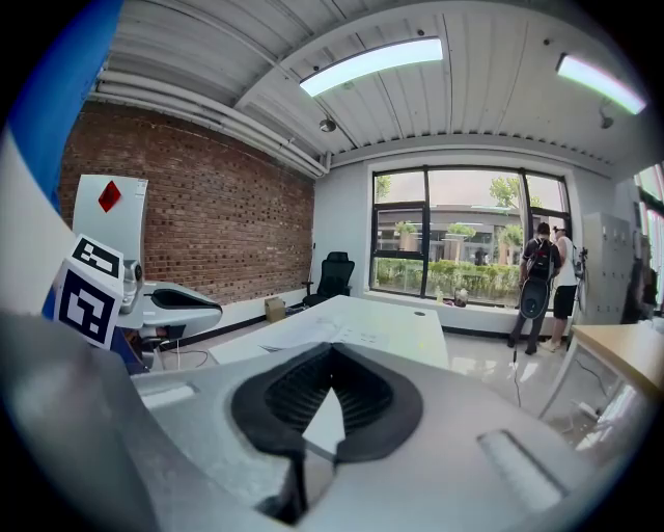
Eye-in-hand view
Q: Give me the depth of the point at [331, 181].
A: 9.3 feet
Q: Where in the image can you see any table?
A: [410, 335]
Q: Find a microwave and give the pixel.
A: no microwave in this image
